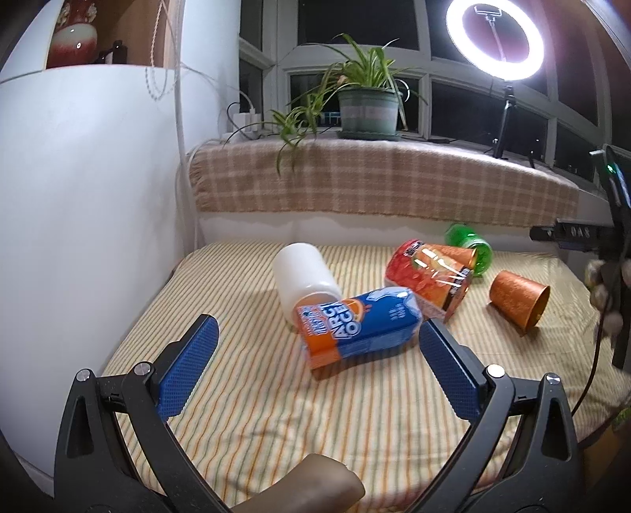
- At which pixel can you see a white cup, and how far away, in m?
- <304, 276>, 0.270m
